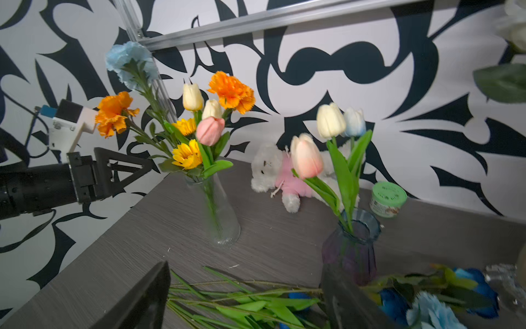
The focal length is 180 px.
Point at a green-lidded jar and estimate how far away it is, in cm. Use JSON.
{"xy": [388, 199], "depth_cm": 42.2}
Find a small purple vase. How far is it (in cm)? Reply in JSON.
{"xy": [351, 242], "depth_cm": 28.8}
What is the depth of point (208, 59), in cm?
55.8
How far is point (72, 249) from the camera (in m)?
0.552
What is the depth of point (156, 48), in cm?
58.5
